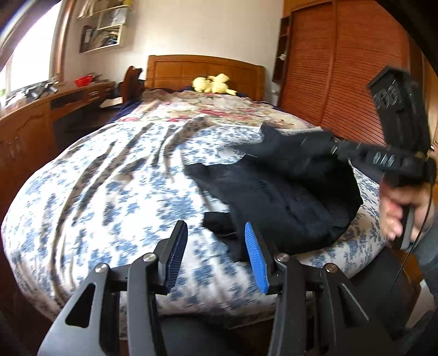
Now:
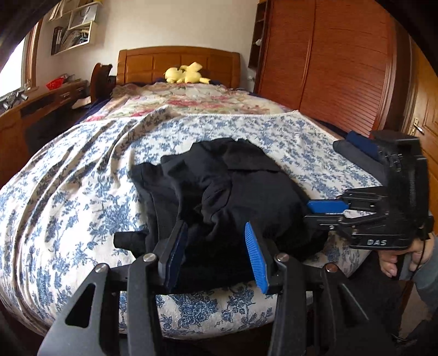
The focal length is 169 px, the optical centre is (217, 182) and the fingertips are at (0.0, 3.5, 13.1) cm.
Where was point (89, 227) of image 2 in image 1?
[158, 213]
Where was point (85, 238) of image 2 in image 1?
[154, 222]
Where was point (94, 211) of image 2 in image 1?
[158, 200]
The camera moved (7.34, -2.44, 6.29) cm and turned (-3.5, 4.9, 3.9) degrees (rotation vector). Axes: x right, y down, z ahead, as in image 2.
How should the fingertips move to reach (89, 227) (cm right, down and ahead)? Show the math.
In image 1: (158, 213)
Lens distortion: too large to triangulate
Depth ~ 19.2 cm
Right of the camera ~ -19.2 cm
Down from the camera ~ 6.8 cm
From the fingertips = (right, down, depth) - fingertips = (-19.2, 6.8, 19.2) - (0.0, 3.5, 13.1) = (-19.2, 3.3, 6.1) cm
Between the fingers? no
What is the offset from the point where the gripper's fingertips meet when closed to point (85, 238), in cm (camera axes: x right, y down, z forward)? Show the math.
In image 1: (154, 222)
Lens distortion: too large to triangulate
Depth ~ 17.3 cm
Right of the camera ~ -18.7 cm
Down from the camera ~ 8.0 cm
From the fingertips = (right, down, depth) - fingertips = (-18.7, 8.0, 17.3) - (0.0, 3.5, 13.1) = (-18.7, 4.5, 4.2) cm
Between the fingers? no
